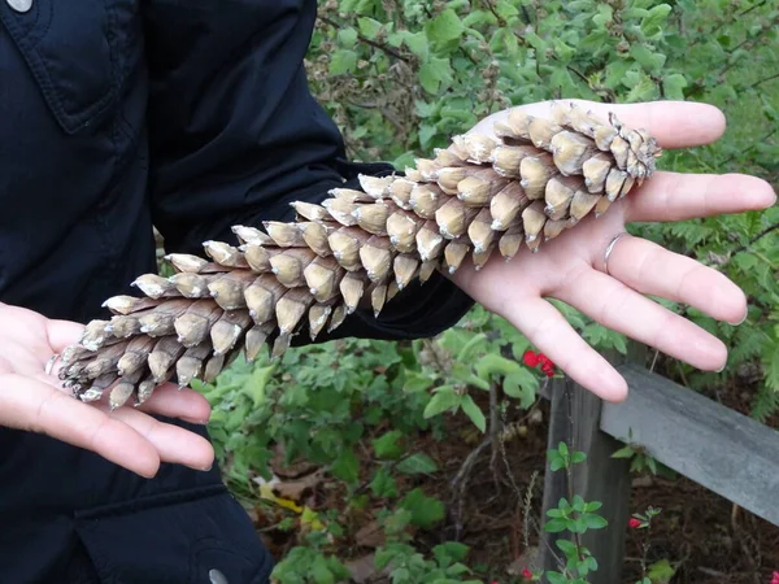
The estimate for the length of the large pine cone at [356, 251] is 347 mm.
To grasp the wooden fence post, the gripper must open about 77 mm.
The large pine cone at [356, 251] sits 788 mm from the camera.
Side to side, the width of the large pine cone at [356, 251] is about 70 mm.
Measured point to point, the large pine cone at [356, 251] and the wooden fence post at [587, 482] are 579 mm apart.
